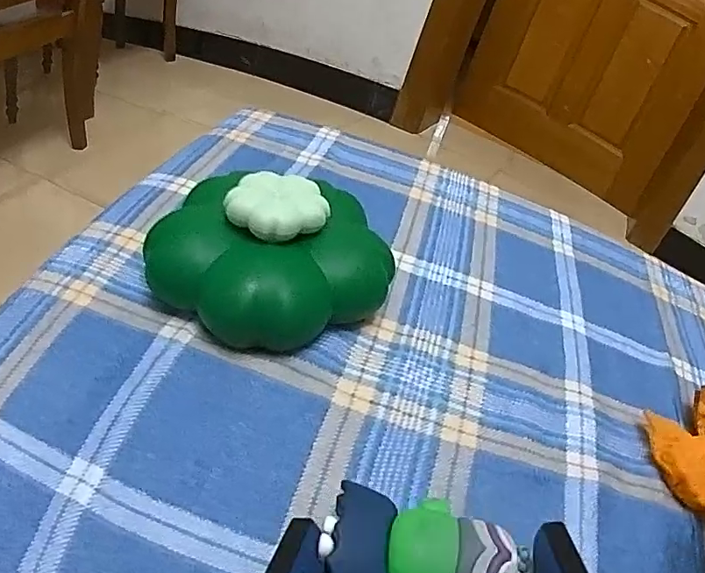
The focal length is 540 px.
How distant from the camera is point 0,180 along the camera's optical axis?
1231 mm

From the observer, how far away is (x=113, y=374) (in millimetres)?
167

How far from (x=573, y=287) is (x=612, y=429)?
9.2cm

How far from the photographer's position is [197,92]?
5.823ft

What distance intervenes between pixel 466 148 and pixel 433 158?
0.20 meters

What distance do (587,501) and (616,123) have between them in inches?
72.83

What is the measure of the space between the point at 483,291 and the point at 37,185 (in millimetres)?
1368

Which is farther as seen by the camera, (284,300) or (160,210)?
(160,210)

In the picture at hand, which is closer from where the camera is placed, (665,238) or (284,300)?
(284,300)

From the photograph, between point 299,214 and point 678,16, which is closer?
point 299,214

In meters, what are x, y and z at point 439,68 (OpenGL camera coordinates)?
(0.266, 0.750, -1.716)

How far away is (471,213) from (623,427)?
148mm

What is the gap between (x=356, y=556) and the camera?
0.10 meters

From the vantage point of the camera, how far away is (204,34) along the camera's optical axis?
1.97 metres

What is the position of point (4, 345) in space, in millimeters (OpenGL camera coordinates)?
(-127, -14, -165)

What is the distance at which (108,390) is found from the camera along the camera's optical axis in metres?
0.16

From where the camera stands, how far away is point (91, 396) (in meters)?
0.16

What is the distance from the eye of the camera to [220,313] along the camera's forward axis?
176 millimetres

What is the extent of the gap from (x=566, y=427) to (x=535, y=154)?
6.228 feet

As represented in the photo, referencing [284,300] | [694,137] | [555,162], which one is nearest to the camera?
[284,300]

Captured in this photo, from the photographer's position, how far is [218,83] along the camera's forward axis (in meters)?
1.86

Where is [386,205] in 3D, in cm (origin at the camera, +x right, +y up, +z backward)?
(1.7, 4.3, -28.2)

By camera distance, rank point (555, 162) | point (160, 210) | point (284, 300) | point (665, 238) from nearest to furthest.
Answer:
1. point (284, 300)
2. point (160, 210)
3. point (665, 238)
4. point (555, 162)
